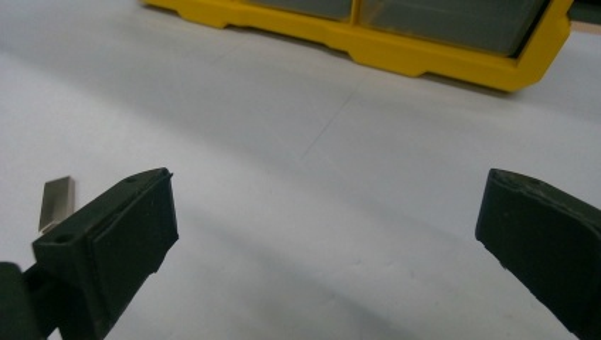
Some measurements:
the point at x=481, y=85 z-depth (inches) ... 9.1
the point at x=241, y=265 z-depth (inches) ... 5.3
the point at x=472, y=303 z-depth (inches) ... 4.8
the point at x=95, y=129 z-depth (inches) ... 7.8
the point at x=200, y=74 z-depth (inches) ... 9.6
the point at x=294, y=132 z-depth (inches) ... 7.7
